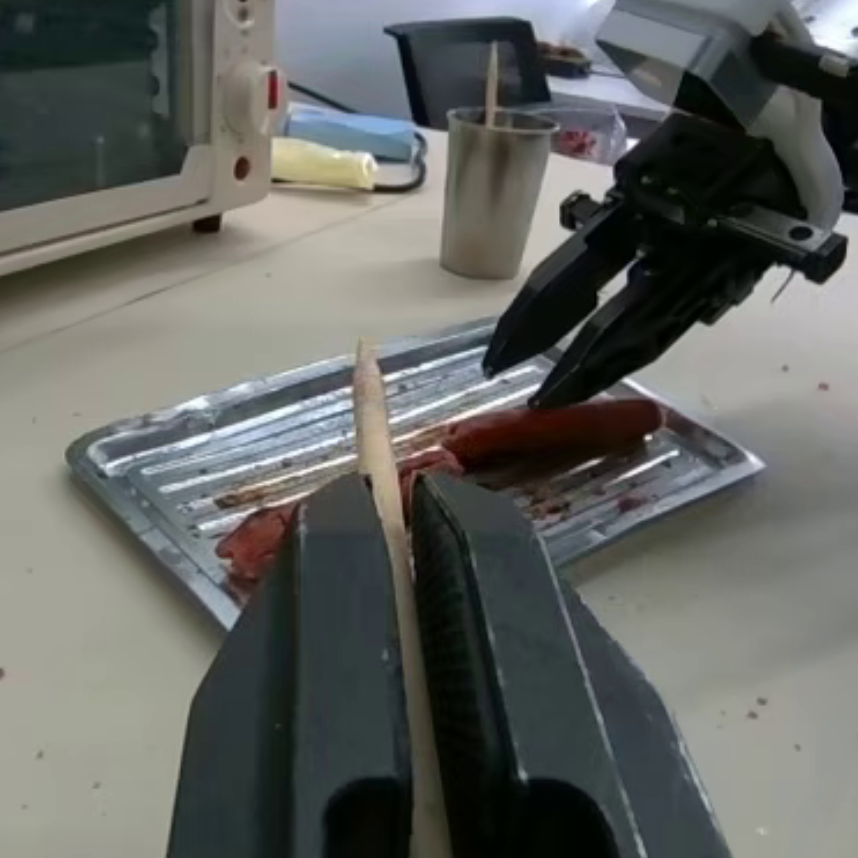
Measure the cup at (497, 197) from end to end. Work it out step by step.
Actual size ≈ 10.1 cm
Edges: (492, 279), (503, 109)
Size in the image = √((503 - 492)² + (279 - 109)²) = 170 px
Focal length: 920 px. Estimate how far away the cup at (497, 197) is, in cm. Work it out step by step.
Distance = focal length × actual size / size in the image = 920 × 10.1 / 170 = 54.7 cm
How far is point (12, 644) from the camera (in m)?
0.24
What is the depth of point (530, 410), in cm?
33.4
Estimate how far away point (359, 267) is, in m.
0.53
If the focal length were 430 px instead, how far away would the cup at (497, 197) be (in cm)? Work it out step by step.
Distance = focal length × actual size / size in the image = 430 × 10.1 / 170 = 25.5 cm
